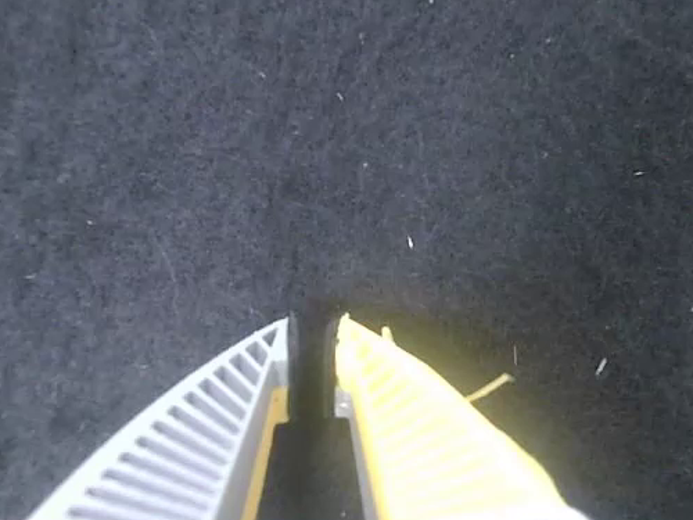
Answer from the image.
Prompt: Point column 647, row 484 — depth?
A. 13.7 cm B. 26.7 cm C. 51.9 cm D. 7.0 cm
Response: A.

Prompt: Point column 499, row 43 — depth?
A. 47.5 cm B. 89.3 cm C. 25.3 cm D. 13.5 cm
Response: D.

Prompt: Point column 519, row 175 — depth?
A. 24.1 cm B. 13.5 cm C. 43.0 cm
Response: B.

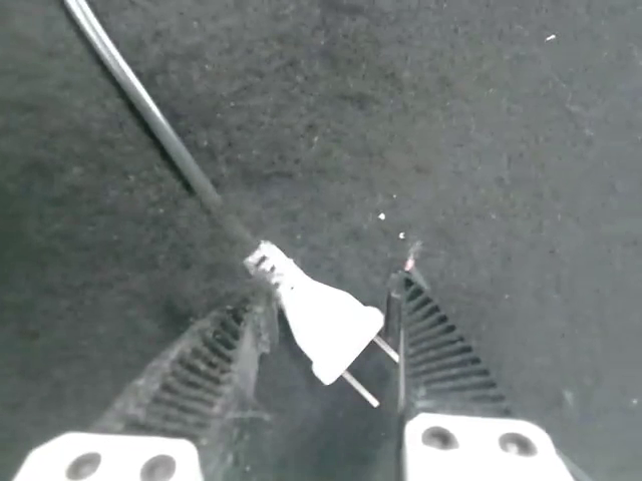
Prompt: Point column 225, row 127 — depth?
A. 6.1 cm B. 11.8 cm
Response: B.

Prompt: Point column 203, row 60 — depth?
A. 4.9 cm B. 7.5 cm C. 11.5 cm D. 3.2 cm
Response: C.

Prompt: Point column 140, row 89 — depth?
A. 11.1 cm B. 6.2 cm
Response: A.

